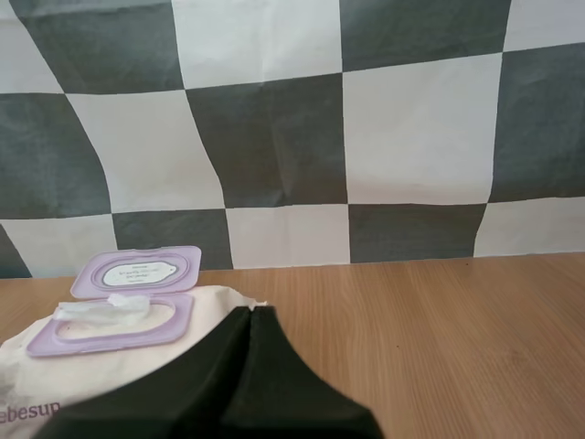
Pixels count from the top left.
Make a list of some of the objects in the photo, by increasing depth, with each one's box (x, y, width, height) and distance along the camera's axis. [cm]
1. wet wipes pack: [0, 285, 261, 154], 23.0 cm
2. black and white checkered cloth: [0, 0, 585, 277], 38.5 cm

